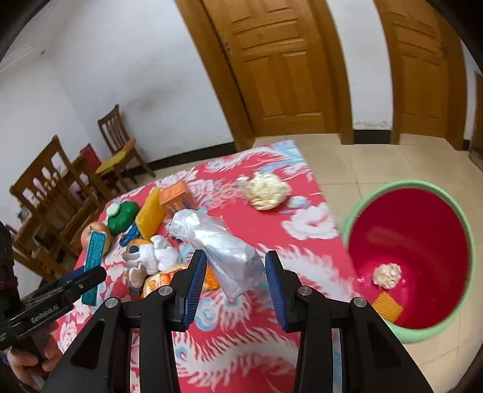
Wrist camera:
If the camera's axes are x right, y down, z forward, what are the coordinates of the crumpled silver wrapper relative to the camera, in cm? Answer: -1.2, 2.1, 11.2
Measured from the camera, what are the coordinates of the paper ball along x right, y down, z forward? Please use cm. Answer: 34.3, 15.7, 30.3
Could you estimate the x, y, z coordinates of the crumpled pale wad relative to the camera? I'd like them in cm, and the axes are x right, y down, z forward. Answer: 3.6, -2.0, 23.6
